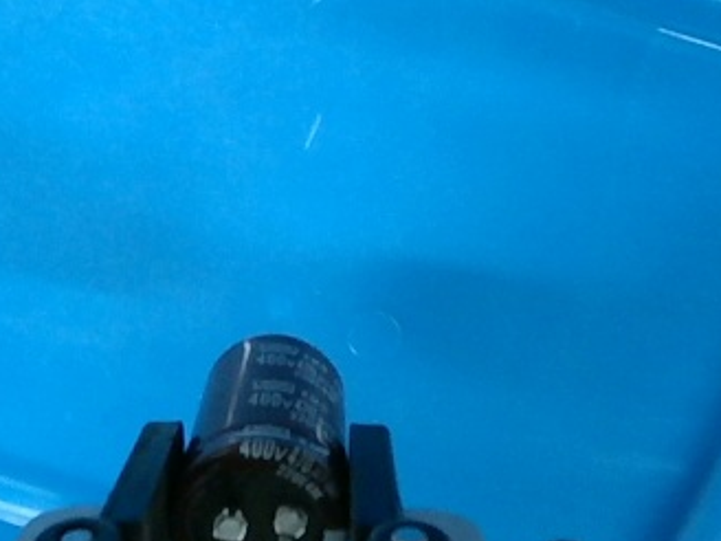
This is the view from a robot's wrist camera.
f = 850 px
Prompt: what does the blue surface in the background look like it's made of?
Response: smooth, shiny plastic

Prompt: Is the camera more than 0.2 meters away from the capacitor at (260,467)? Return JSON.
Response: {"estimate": false}

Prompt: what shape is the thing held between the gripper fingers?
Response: a cylinder

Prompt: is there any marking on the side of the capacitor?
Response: yes, it has rows of pale printed text that include a 400v rating.

